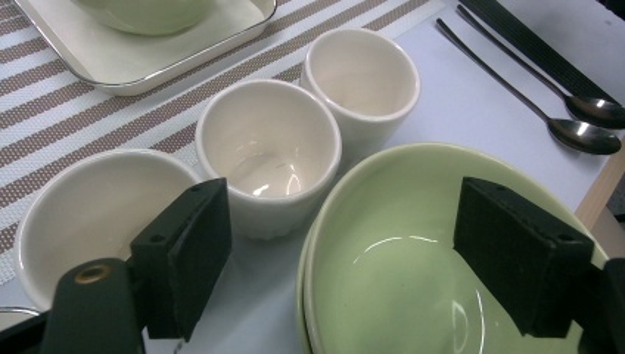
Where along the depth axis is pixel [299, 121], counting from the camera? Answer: approx. 16.4 cm
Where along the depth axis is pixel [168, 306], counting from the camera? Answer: approx. 6.5 cm
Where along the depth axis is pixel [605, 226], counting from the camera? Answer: approx. 24.2 cm
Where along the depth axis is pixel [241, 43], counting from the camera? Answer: approx. 23.9 cm
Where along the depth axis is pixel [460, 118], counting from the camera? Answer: approx. 25.8 cm
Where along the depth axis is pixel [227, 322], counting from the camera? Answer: approx. 16.5 cm
